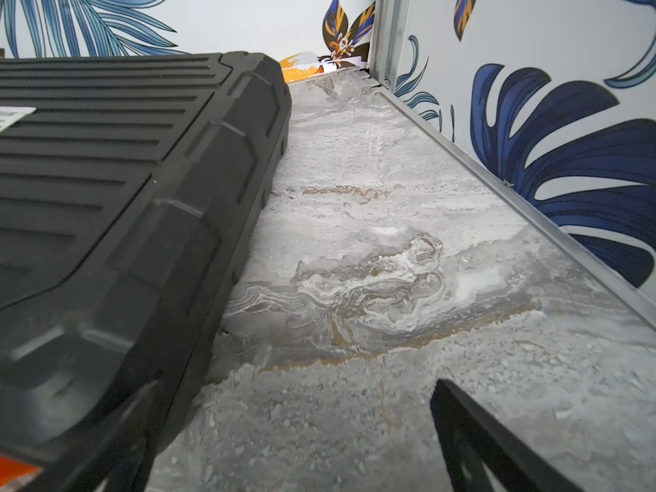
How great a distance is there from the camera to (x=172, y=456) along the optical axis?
0.123m

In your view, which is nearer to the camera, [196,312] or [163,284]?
[163,284]

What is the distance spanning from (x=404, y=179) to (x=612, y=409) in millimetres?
179

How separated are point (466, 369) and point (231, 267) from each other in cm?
13.7

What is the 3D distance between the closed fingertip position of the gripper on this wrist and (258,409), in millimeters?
56

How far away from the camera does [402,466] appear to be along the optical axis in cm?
12.6

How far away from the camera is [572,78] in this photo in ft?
0.752

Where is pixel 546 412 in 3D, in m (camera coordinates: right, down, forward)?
(0.102, 0.073, 0.142)

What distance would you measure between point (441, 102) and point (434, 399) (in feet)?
1.122

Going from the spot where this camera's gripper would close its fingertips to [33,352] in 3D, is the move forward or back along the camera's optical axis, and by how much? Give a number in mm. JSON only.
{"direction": "back", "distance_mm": 19}

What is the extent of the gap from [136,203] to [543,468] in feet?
0.497

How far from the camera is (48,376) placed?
7.5 centimetres

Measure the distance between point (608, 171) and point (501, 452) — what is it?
235 mm

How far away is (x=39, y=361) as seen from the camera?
76mm

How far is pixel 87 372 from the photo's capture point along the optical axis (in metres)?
0.079

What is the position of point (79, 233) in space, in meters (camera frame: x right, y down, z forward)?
(-0.100, -0.005, 0.101)

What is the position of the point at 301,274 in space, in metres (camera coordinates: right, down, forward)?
(-0.019, 0.018, 0.186)

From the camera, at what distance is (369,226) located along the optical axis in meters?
0.216

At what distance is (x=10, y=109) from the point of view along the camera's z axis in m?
0.165

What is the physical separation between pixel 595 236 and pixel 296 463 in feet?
0.837

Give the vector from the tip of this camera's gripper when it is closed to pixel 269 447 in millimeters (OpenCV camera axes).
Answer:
(-18, 38, 32)

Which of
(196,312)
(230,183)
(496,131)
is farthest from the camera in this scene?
(496,131)

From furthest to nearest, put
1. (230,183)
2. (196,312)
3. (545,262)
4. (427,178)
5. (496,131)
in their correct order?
(496,131) → (427,178) → (545,262) → (230,183) → (196,312)

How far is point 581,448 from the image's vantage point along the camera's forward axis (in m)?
0.134

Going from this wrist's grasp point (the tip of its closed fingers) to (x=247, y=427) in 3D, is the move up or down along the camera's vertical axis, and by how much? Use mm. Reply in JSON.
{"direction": "down", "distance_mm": 33}

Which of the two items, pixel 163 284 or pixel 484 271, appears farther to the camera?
pixel 484 271

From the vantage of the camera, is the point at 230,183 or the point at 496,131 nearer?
the point at 230,183
